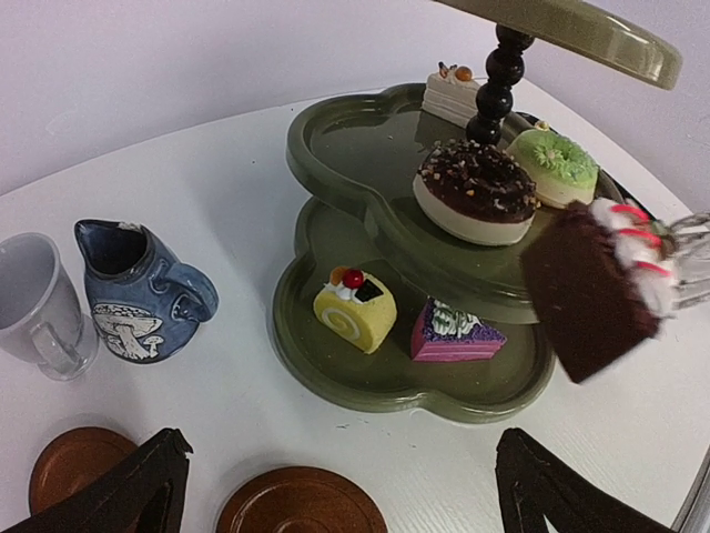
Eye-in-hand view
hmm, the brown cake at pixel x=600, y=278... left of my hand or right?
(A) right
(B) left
(A)
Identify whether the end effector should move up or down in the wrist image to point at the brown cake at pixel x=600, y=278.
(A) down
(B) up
(B)
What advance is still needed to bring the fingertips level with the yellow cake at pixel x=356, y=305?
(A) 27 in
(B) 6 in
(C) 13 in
(B)
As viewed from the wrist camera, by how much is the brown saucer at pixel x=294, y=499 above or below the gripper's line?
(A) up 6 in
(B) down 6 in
(B)
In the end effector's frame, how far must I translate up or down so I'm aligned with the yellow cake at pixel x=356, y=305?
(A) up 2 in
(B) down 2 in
(B)
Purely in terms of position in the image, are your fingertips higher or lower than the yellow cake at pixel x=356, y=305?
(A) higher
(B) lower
(B)
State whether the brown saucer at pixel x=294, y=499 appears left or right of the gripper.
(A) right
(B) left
(B)
